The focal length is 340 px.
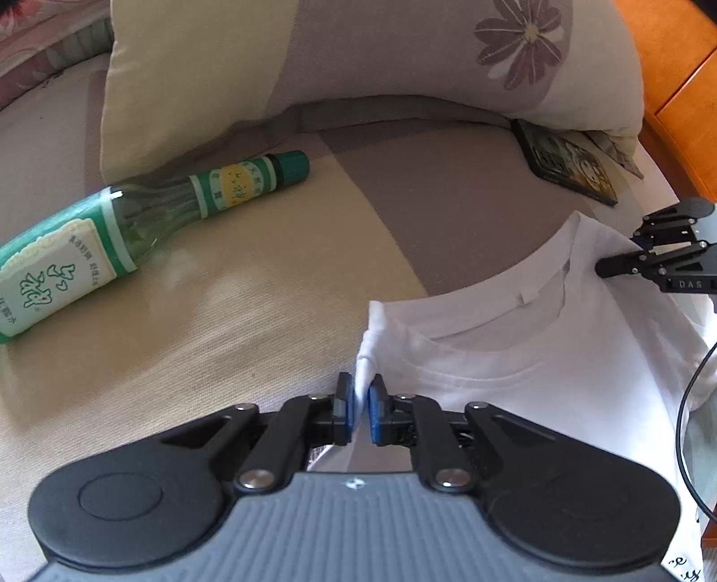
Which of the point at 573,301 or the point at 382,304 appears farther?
the point at 573,301

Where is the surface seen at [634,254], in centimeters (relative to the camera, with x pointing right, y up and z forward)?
(23.8, 4.1, 20.8)

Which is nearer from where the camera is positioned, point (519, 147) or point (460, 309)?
point (460, 309)

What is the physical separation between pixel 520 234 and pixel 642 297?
18.3 cm

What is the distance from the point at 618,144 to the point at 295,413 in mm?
545

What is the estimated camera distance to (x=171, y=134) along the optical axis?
15.0cm

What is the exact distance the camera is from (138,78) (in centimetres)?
12.2

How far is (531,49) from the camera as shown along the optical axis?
180 mm

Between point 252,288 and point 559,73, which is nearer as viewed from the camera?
point 252,288

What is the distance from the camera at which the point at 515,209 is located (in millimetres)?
237

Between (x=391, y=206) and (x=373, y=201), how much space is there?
12mm

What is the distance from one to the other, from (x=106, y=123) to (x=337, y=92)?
0.474ft

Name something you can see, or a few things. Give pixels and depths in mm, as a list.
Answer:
- bedsheet [224, 314]: 161 mm

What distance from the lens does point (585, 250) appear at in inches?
9.18

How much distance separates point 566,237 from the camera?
0.23 meters

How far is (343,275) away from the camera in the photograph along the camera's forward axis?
182 mm

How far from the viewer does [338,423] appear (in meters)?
0.10

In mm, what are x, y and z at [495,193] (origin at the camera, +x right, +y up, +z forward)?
(110, 86, 237)
